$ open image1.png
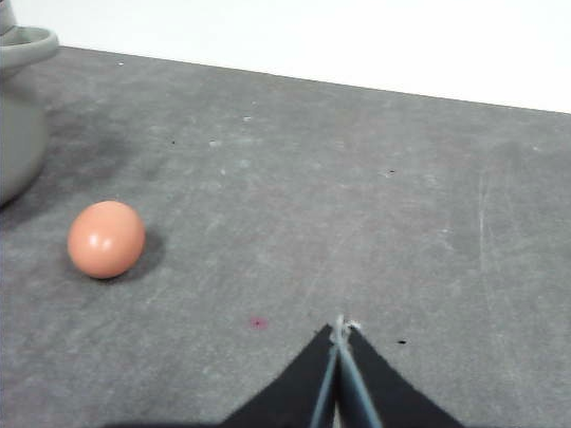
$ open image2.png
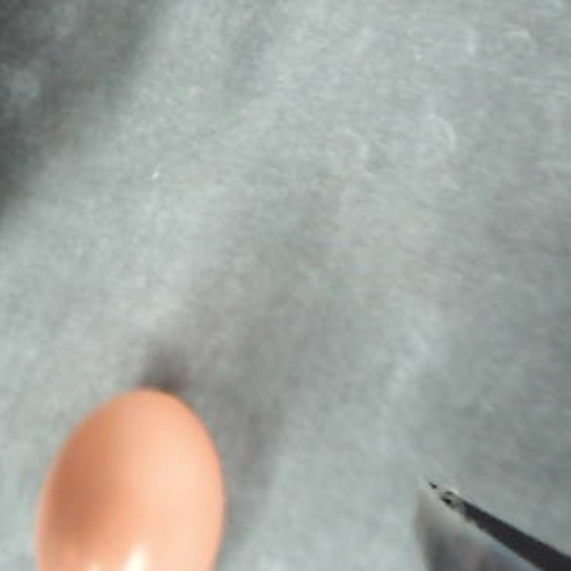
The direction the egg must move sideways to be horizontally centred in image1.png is right.
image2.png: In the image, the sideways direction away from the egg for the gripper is right.
